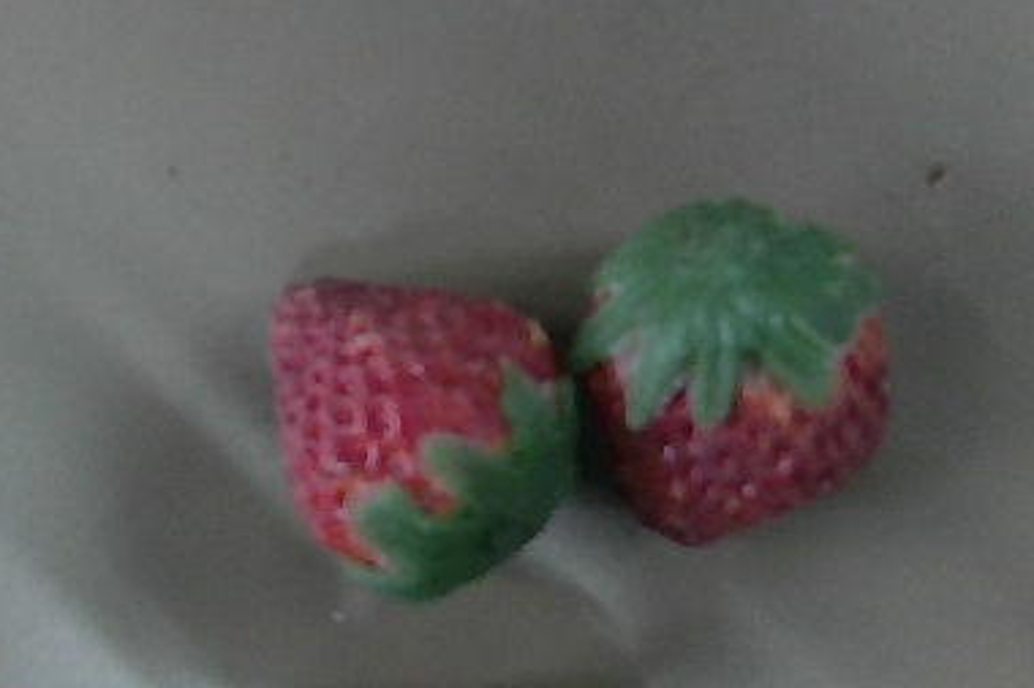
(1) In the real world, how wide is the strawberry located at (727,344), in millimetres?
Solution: Approx. 29 millimetres
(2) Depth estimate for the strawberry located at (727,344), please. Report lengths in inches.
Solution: Approx. 4.7 inches
